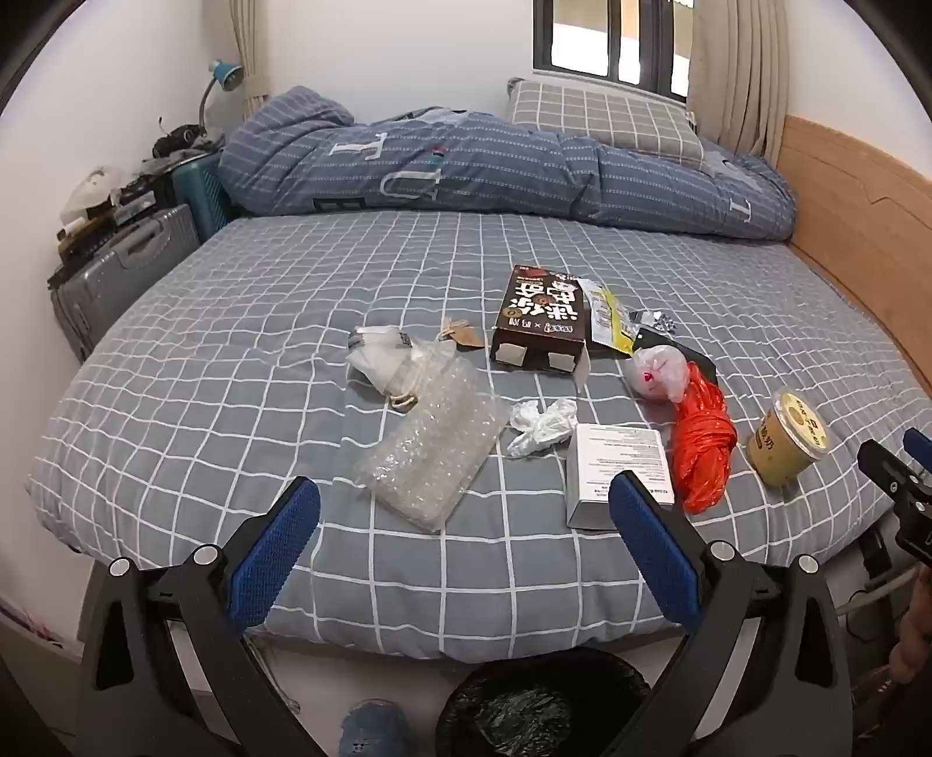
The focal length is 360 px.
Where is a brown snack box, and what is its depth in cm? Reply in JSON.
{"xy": [542, 321], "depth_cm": 35.8}
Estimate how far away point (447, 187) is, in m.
0.77
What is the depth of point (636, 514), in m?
0.09
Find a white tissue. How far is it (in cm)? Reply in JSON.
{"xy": [548, 427], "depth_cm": 28.0}
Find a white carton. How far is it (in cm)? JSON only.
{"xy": [600, 453], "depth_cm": 24.0}
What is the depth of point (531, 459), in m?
0.28
